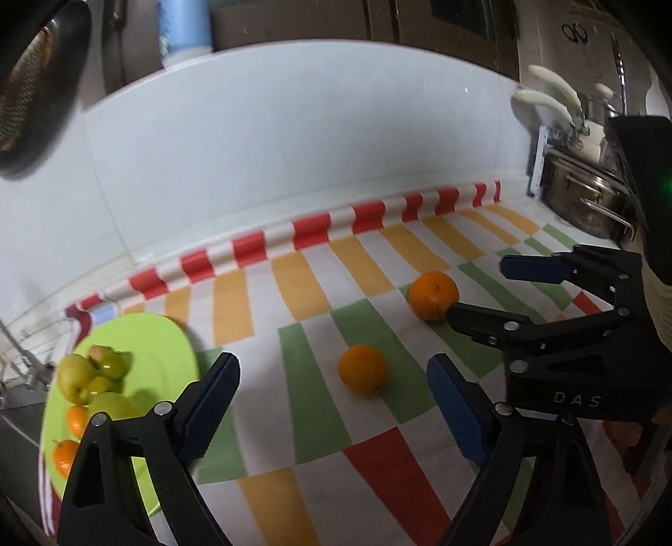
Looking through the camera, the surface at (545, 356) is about 6.9 cm away.
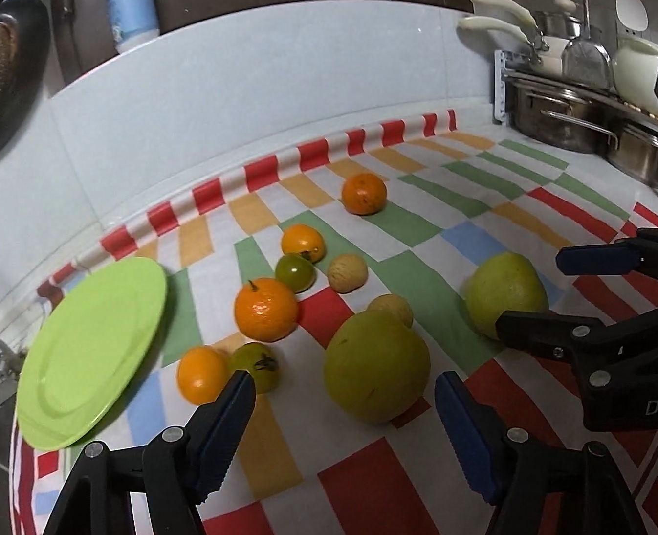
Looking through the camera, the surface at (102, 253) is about 31.0 cm away.
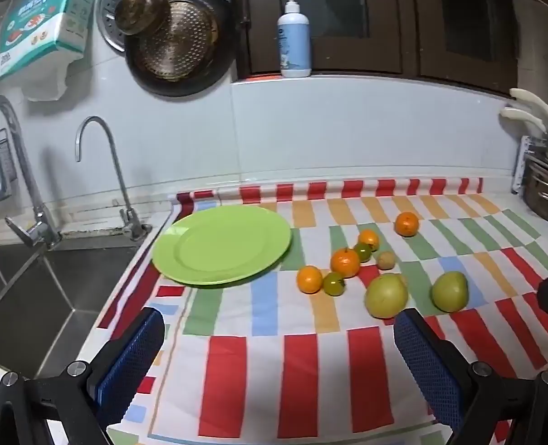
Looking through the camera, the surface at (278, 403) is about 21.0 cm away.
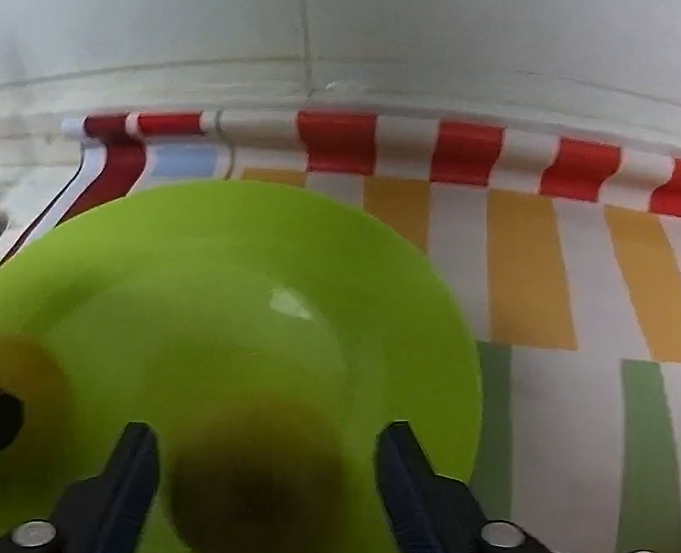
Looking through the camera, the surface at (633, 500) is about 15.3 cm away.
